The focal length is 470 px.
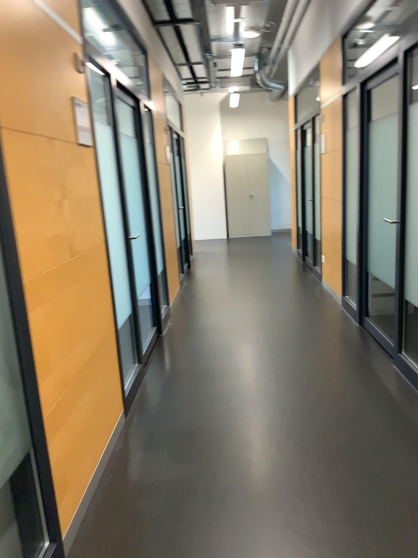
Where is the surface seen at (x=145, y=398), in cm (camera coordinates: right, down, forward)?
(-42, 80, 305)

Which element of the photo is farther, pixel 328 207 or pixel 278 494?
pixel 328 207

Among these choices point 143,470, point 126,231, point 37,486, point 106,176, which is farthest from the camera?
point 126,231

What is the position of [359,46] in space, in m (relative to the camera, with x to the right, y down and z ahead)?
(1.22, -1.88, 3.79)

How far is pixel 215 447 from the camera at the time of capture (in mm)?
2439

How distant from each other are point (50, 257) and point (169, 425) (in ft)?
4.43

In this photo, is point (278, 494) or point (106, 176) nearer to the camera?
point (278, 494)

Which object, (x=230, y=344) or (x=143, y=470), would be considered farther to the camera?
(x=230, y=344)

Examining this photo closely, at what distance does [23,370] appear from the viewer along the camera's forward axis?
1565 millimetres

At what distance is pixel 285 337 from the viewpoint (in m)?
4.02

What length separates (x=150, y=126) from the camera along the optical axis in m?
4.35

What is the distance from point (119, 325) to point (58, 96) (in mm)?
1335

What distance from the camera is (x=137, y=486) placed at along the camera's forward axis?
7.12 ft

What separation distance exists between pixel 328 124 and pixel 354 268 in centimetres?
151

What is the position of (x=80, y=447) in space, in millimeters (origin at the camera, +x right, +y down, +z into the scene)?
(-567, 743, 2043)

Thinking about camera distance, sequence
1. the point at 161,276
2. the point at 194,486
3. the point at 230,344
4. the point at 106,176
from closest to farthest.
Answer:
1. the point at 194,486
2. the point at 106,176
3. the point at 230,344
4. the point at 161,276

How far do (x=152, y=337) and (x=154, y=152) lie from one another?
5.83 ft

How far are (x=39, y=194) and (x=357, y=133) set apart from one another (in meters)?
3.33

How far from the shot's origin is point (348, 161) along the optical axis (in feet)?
14.6

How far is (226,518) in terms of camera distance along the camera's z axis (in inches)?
75.6

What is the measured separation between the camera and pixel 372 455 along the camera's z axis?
7.49 feet

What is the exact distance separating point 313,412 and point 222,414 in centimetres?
54

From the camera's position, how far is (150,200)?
420 centimetres
